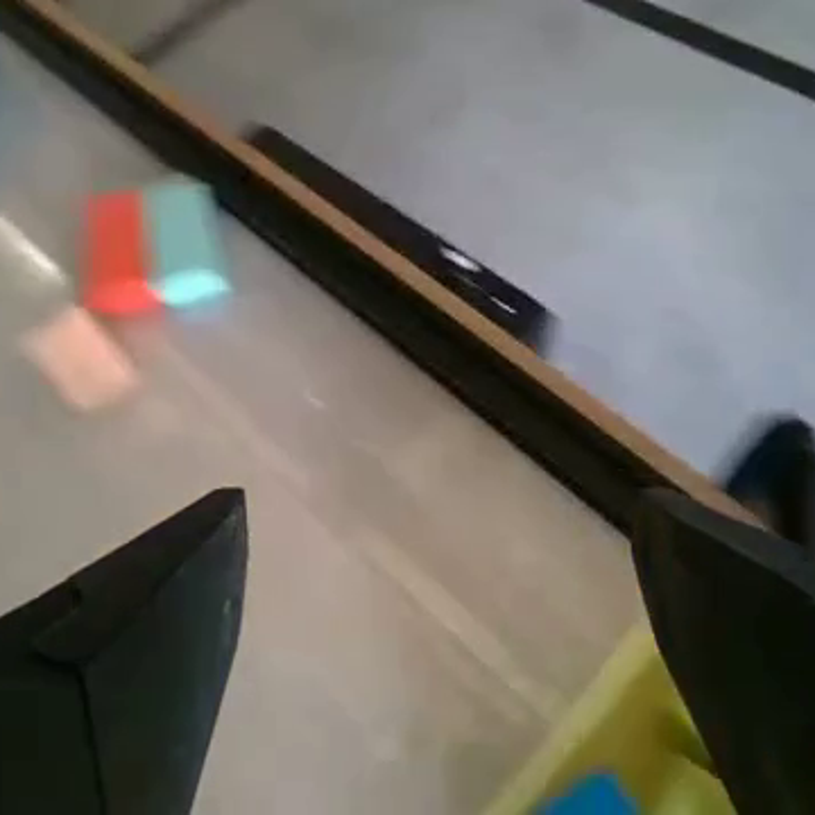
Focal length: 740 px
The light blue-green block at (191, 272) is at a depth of 33.1 centimetres.
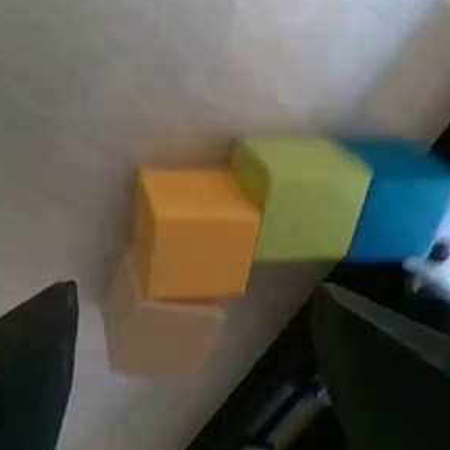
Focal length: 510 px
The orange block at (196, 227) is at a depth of 13.6 centimetres.
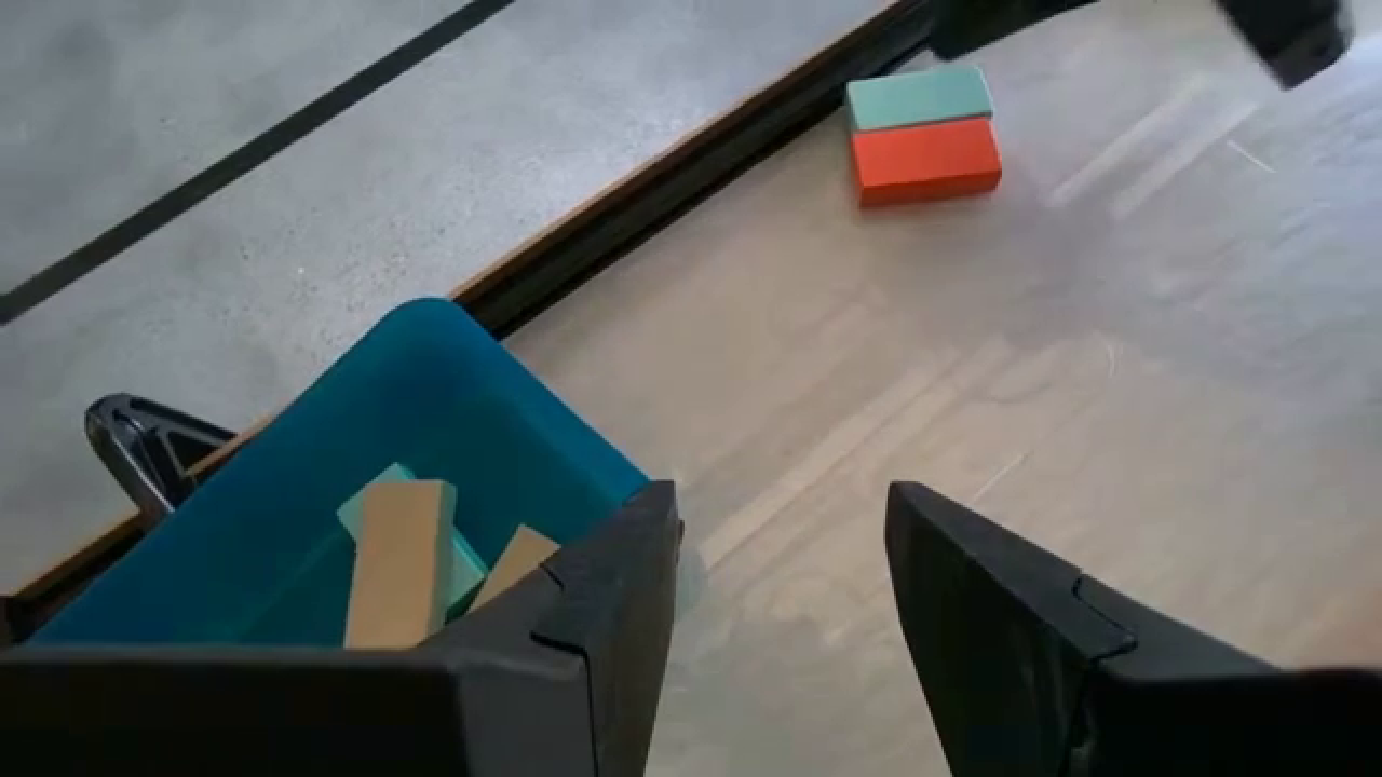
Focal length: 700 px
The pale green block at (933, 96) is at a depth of 31.1 centimetres.
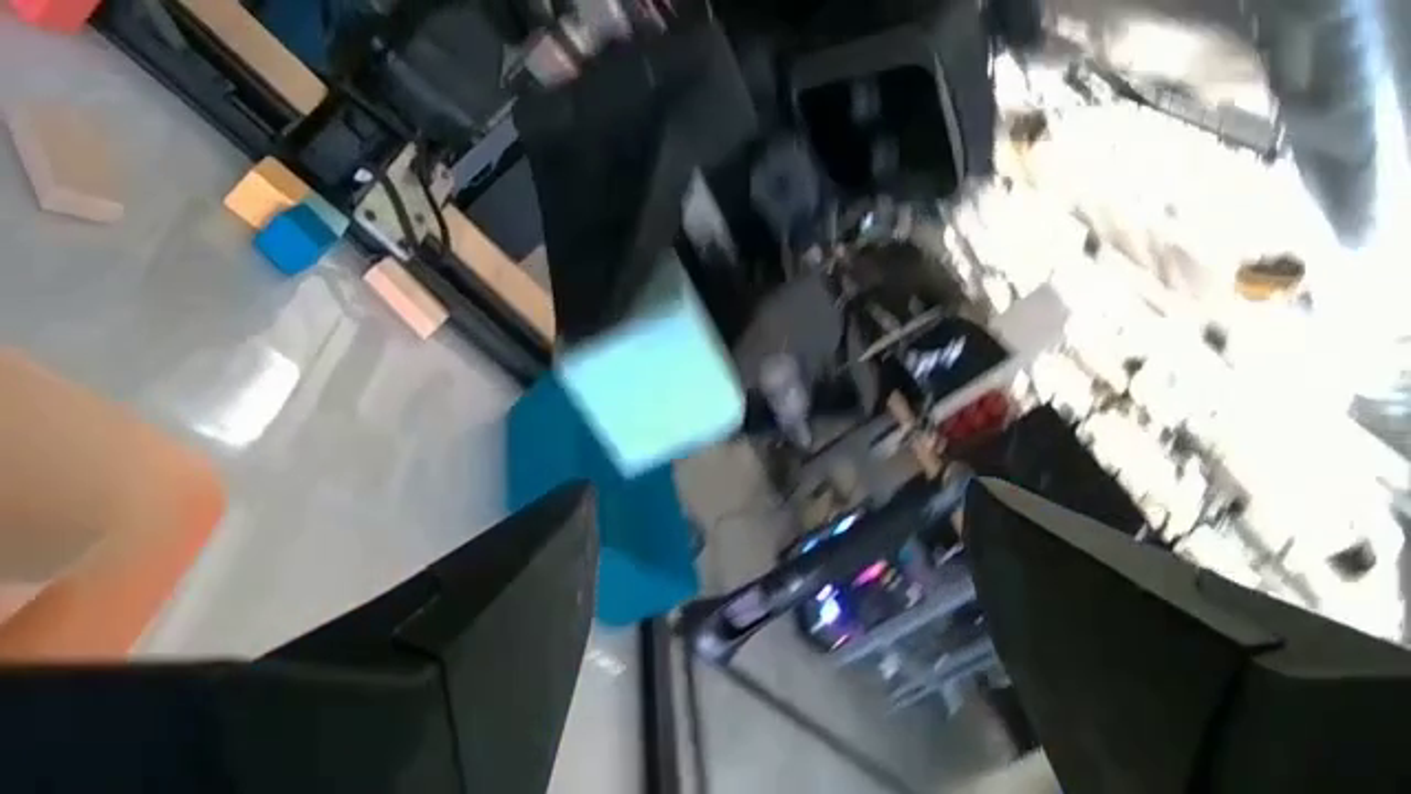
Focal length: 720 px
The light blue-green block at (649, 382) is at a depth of 14.5 centimetres.
